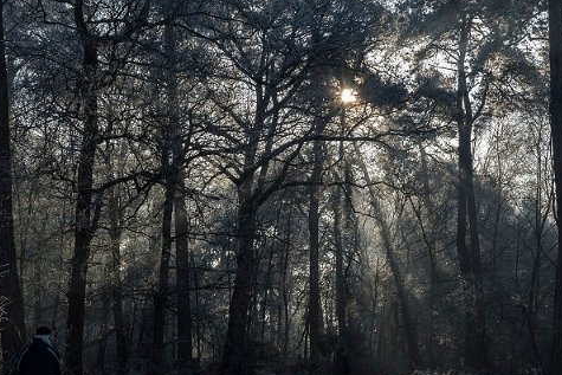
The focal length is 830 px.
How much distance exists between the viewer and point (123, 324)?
17351 millimetres

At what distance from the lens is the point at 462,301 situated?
108 ft

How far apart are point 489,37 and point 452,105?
4188mm

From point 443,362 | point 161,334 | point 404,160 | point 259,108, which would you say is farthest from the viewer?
point 443,362

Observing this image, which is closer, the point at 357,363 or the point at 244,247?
the point at 244,247

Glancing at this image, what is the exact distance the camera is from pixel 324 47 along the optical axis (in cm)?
1957

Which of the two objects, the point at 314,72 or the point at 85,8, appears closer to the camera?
the point at 85,8

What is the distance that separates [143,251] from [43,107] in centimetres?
427

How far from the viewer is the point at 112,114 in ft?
50.8

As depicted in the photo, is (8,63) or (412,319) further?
(412,319)

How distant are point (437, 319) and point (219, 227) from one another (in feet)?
56.3

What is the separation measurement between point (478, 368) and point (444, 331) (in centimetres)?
568

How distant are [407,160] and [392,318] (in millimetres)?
25657

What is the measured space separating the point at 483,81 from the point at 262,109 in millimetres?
11016

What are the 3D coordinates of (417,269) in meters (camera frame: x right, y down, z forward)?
(7.23, 4.34, 43.97)

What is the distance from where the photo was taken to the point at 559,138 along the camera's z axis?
44.1ft

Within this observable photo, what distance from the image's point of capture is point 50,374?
1044cm

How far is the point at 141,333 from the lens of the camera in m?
16.7

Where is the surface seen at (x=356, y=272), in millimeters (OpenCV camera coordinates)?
(4318, 4856, 47177)

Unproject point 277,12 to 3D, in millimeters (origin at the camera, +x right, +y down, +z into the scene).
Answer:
(-83, -4142, 19570)

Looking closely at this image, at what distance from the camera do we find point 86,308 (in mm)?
19639

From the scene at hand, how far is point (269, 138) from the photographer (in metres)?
20.7

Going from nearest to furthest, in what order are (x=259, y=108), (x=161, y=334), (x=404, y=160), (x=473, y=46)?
(x=161, y=334)
(x=259, y=108)
(x=404, y=160)
(x=473, y=46)
